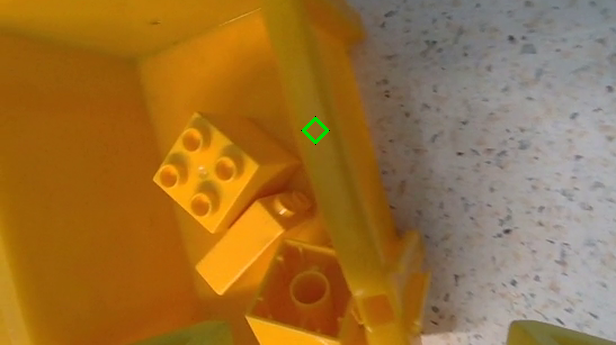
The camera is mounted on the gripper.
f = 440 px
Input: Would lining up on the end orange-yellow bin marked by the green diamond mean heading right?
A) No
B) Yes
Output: A
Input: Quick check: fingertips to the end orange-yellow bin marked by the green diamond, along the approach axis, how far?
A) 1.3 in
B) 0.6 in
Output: A
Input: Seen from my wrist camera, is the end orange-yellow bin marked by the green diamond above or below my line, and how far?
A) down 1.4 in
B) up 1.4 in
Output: B
